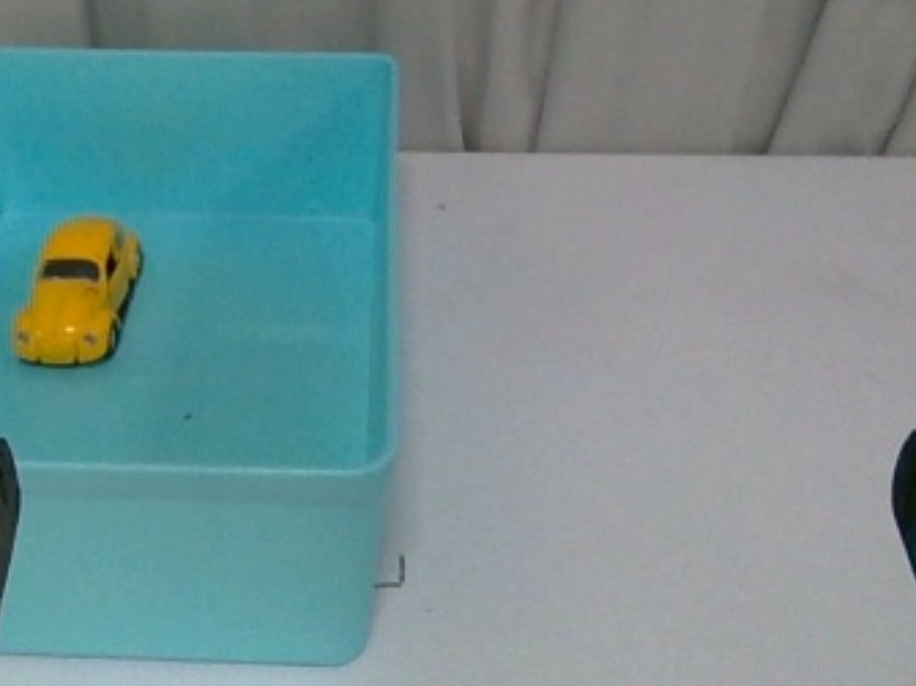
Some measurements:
> Is the bin at (291, 558) left or right of the robot hand?
left
> I'd like to know the vertical offset, gripper frame, from my fingers' line to the bin at (291, 558). (Unit: cm) No need to be exact.
down 19
> Is the bin at (291, 558) still farther away than 28 cm along the line the tool tip is pointing?
no
